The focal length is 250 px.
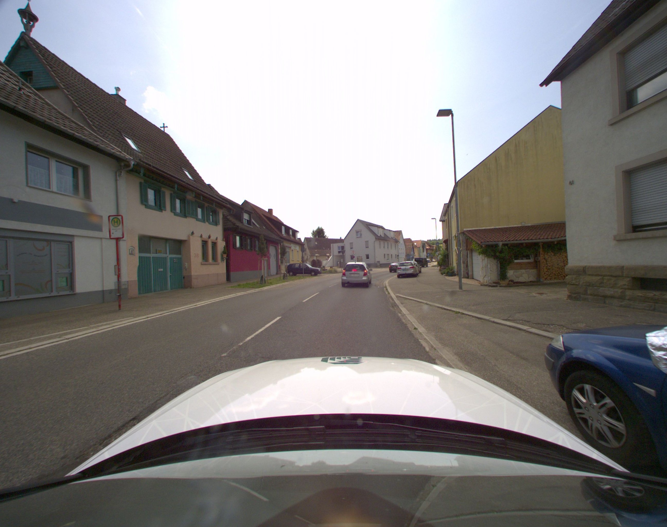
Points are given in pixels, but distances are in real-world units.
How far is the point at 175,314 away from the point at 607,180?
41.9 ft

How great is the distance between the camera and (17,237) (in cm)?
750

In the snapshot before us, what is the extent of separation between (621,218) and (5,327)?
15.7m

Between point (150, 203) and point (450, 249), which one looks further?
point (450, 249)

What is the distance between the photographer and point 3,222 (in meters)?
7.15

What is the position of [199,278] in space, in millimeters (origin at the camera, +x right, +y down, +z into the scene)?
(-8976, 1075, 16136)

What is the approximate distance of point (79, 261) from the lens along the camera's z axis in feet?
30.1

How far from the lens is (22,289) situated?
763cm

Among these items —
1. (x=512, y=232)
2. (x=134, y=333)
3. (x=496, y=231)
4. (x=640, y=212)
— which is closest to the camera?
(x=134, y=333)

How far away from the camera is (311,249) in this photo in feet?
257

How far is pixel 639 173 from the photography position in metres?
5.99

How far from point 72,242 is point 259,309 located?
7.30m

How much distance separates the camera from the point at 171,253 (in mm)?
14625

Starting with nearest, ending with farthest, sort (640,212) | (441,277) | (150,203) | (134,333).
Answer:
(134,333), (640,212), (150,203), (441,277)

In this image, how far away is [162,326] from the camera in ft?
20.7

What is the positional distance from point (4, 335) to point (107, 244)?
557cm

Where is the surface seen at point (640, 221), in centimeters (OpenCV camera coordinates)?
(729, -96, 602)

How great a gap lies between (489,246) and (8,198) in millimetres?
17884

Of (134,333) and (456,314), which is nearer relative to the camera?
(134,333)

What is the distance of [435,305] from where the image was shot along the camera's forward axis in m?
8.42

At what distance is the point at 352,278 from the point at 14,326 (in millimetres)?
12907

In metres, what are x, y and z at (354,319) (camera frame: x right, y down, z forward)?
(0.44, 1.53, 6.70)

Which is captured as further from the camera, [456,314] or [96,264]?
[96,264]
